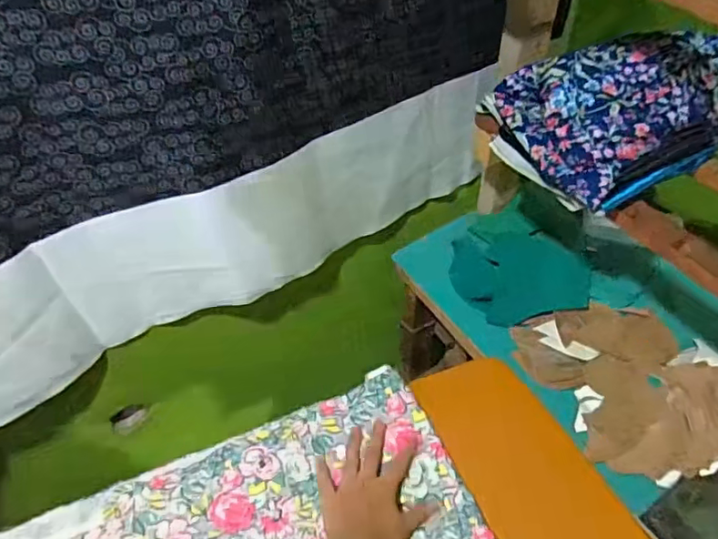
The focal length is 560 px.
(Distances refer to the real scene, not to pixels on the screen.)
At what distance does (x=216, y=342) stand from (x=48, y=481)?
0.348 meters

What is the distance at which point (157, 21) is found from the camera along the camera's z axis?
546 millimetres

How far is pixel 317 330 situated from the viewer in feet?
3.856

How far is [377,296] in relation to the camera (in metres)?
1.183

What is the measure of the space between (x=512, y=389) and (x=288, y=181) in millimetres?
438

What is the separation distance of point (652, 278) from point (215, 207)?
68.6cm

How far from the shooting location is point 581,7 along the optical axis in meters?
0.903

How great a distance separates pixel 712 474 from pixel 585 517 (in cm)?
16.1

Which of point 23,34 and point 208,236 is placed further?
point 208,236

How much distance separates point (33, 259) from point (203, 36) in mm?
338

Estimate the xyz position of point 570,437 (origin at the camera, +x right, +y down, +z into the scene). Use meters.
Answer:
(0.275, 0.219, 0.725)

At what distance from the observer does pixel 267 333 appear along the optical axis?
1.128 meters

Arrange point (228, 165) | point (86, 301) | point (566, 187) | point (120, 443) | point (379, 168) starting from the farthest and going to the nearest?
point (120, 443)
point (379, 168)
point (86, 301)
point (228, 165)
point (566, 187)

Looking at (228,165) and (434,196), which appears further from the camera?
(434,196)

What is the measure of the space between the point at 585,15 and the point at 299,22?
535mm

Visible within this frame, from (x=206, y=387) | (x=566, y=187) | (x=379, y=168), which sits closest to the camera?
(x=566, y=187)

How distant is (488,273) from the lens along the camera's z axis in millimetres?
912

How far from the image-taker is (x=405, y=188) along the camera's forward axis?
94.7 cm

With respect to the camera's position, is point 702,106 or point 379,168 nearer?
point 702,106

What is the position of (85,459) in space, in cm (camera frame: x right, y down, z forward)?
(-46.0, 31.9, 93.1)

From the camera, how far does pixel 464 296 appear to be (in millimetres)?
899

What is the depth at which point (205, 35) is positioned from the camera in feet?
1.887

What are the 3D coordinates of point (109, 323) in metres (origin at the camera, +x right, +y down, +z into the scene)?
(-0.368, 0.080, 0.819)
